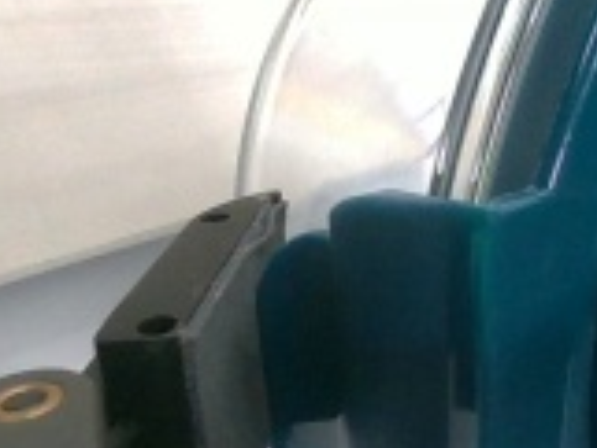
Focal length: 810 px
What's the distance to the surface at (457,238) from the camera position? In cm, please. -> Approximately 7.6 cm
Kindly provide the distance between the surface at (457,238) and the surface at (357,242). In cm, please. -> Approximately 1.2 cm
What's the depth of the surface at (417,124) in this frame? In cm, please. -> Approximately 10.3 cm
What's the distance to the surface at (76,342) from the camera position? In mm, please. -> Approximately 310 mm
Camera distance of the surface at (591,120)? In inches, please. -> Approximately 3.2 in
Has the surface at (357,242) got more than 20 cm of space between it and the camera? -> Nope
